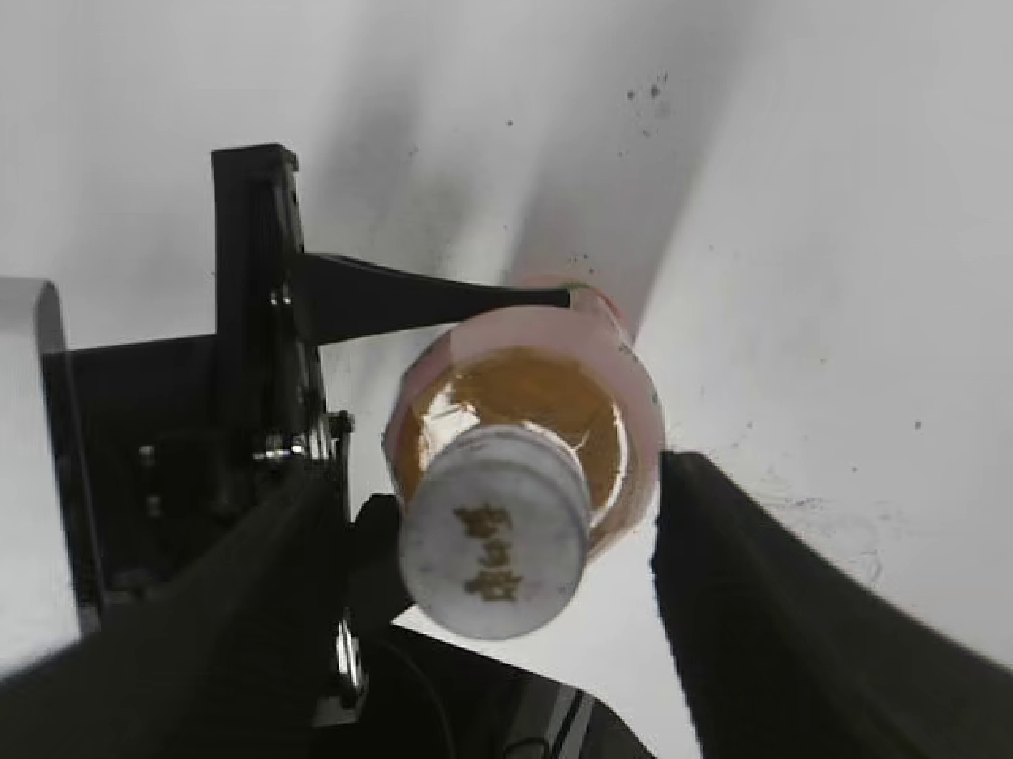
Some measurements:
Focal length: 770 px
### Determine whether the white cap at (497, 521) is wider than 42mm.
no

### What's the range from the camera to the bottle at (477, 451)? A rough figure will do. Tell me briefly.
The range from the camera to the bottle at (477, 451) is 12cm.

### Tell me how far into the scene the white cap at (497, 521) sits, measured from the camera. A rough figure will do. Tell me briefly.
The camera sees the white cap at (497, 521) at a depth of 12cm.

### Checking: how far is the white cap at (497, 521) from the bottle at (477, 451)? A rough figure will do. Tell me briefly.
The distance separating the white cap at (497, 521) and the bottle at (477, 451) is roughly 1cm.

